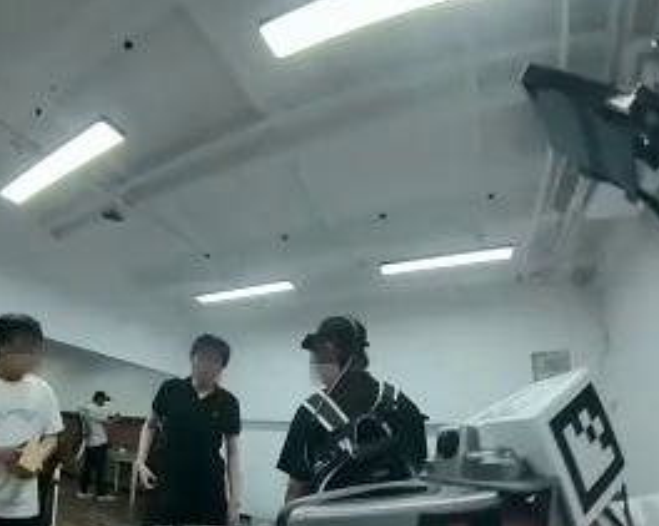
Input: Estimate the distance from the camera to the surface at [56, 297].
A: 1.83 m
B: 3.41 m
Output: B
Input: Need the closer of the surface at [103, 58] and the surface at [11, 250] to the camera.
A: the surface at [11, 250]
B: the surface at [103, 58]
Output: B
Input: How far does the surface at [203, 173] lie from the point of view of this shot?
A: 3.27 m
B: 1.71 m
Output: A
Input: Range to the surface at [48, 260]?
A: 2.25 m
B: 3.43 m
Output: B
